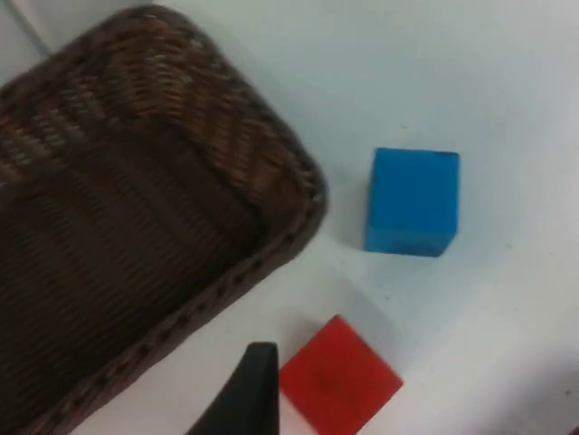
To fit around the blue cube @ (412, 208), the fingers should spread 48mm.
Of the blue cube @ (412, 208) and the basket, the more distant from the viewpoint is the basket.
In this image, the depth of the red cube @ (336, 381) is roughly 279mm.
